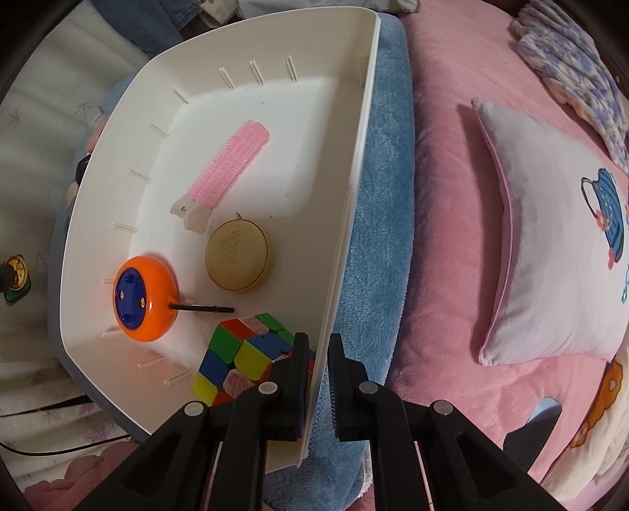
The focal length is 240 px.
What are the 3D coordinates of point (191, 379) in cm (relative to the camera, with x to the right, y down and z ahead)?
(-10.8, 8.6, 17.2)

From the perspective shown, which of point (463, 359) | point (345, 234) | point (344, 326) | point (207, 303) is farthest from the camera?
point (463, 359)

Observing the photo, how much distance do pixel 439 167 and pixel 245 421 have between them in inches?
14.55

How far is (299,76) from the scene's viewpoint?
17.9 centimetres

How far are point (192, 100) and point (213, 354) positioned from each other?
0.291 m

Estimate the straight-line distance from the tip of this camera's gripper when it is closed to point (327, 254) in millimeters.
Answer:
68

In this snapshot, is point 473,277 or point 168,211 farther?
point 473,277

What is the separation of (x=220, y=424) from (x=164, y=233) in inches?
7.94

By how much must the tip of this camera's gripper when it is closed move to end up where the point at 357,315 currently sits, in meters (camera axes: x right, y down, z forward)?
(0.026, -0.011, 0.035)

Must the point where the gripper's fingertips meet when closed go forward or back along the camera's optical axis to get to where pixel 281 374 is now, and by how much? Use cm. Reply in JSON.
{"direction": "back", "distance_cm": 3.9}

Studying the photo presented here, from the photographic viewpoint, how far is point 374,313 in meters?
0.162

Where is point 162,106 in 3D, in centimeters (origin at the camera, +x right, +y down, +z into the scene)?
(-18.2, -20.1, 18.5)

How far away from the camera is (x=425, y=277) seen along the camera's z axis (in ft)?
0.995

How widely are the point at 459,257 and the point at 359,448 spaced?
25.9 centimetres

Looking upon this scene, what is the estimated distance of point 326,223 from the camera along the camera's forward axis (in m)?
0.172

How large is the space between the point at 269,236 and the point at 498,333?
0.286m

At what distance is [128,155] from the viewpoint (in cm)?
17.2

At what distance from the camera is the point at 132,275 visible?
0.541ft

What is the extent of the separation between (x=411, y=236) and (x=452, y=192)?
188 millimetres

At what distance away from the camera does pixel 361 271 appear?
6.50 inches

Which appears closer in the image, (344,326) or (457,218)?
(344,326)

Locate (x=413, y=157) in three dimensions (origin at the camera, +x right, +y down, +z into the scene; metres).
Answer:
(0.079, -0.101, 0.174)

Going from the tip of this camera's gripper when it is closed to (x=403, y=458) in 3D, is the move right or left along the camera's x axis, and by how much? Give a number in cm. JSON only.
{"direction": "right", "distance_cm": 2.1}

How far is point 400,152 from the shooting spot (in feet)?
0.545

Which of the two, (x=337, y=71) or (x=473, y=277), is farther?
(x=473, y=277)

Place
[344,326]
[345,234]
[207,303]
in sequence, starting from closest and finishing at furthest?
[345,234]
[344,326]
[207,303]

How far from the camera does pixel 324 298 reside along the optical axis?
0.169 metres
